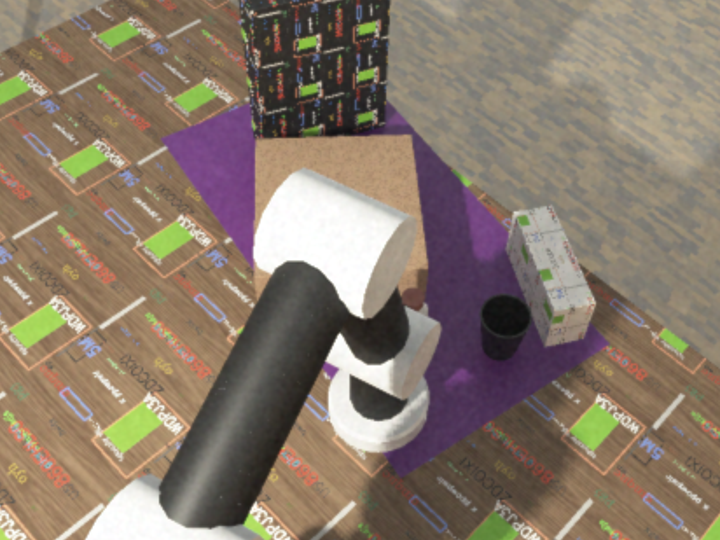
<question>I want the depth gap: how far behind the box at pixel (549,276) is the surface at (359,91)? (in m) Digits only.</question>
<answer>0.20</answer>
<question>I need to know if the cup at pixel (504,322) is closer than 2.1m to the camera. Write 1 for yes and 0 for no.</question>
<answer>1</answer>
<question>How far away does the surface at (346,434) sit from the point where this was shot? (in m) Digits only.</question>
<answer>1.23</answer>
